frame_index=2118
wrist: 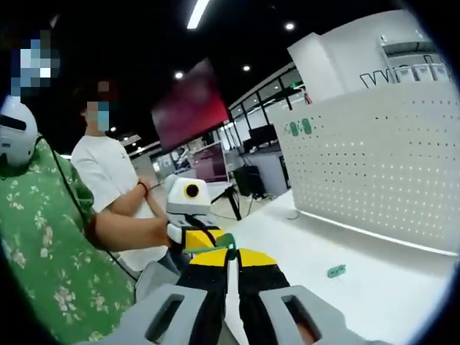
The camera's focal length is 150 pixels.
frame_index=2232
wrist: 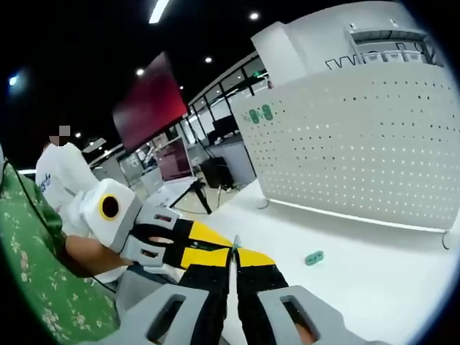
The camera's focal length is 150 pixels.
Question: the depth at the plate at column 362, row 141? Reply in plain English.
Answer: The depth is 22.5 cm.

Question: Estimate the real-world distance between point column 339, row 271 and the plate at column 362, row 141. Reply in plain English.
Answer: Roughly 27.4 cm.

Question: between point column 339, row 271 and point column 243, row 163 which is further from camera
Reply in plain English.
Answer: Point column 243, row 163, I'd say.

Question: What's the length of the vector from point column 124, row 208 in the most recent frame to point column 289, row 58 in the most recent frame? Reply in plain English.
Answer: Roughly 281.2 cm in a straight line.

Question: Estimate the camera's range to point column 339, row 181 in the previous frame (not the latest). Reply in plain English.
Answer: It's roughly 34.0 cm from the lens.

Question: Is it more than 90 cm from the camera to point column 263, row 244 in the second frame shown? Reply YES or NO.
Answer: NO.

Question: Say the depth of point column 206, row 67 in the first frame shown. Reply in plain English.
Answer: The depth is 59.3 cm.

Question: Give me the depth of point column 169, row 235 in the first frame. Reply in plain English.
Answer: 18.8 cm or so.

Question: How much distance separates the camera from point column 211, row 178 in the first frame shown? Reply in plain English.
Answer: 94.6 cm.

